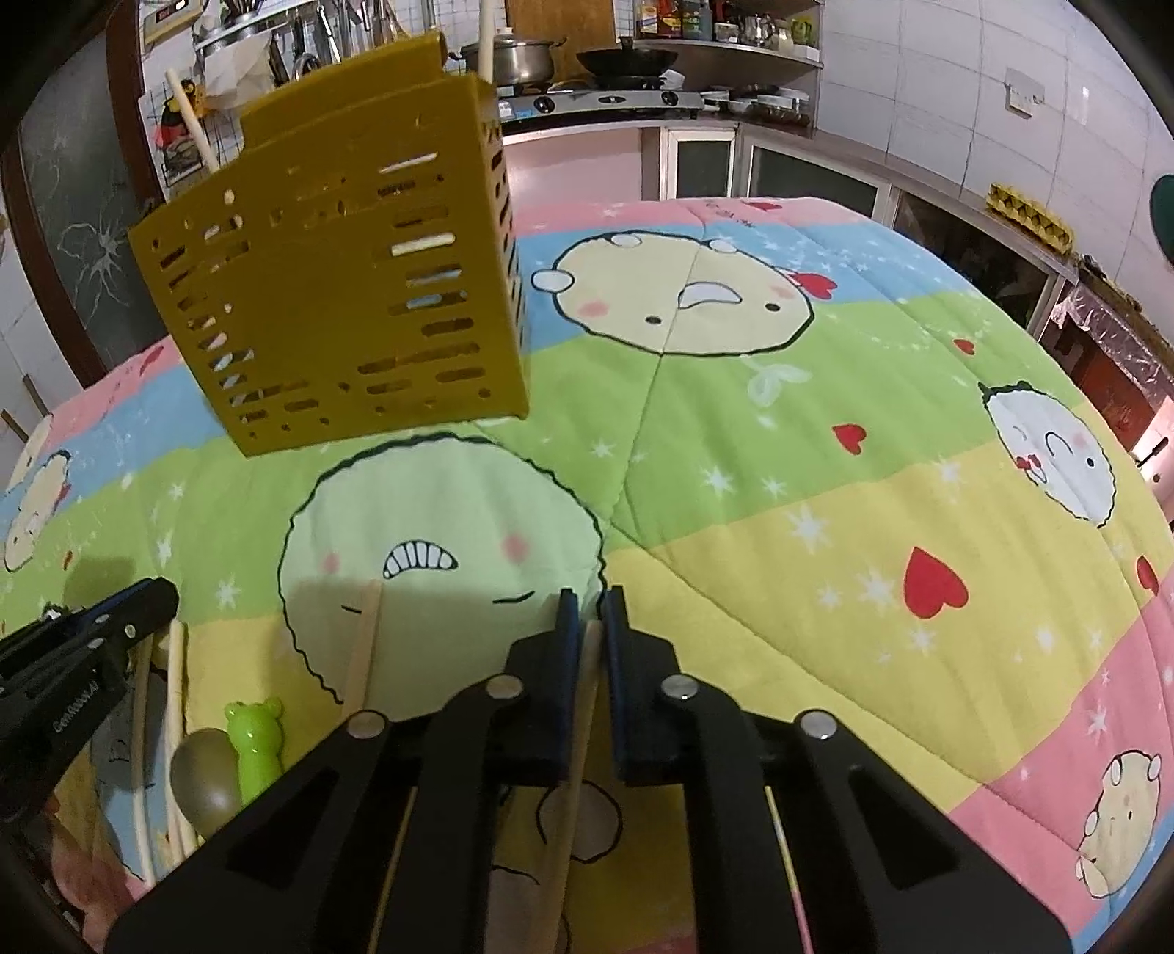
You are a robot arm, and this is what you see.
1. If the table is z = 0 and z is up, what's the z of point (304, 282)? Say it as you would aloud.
Seven centimetres
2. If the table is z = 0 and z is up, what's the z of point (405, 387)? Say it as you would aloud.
Two centimetres
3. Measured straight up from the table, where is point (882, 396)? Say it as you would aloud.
Zero centimetres
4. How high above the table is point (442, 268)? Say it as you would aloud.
Six centimetres
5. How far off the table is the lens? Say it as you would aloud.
Twelve centimetres
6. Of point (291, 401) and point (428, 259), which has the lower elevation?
Point (291, 401)
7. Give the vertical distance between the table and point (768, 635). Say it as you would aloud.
Zero centimetres
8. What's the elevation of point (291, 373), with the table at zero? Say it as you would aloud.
Four centimetres
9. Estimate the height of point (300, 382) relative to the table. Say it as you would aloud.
Three centimetres
